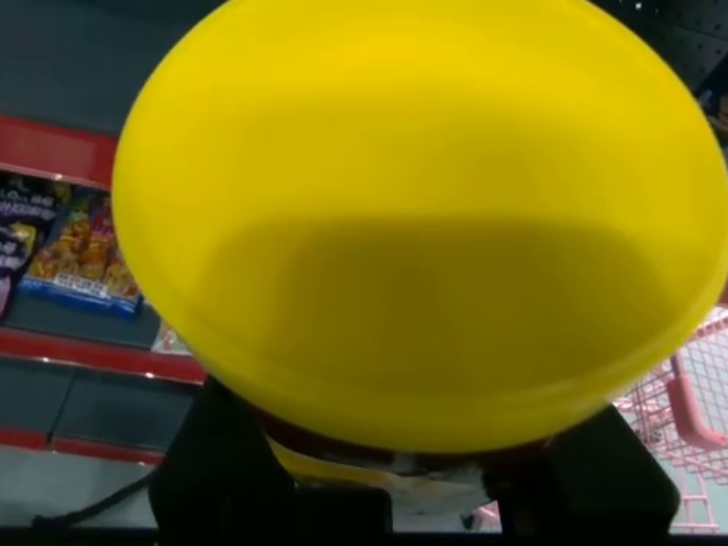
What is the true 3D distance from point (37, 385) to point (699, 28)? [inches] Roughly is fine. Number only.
47
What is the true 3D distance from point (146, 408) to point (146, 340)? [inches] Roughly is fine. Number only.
15
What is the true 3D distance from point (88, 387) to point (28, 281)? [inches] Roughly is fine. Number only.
15
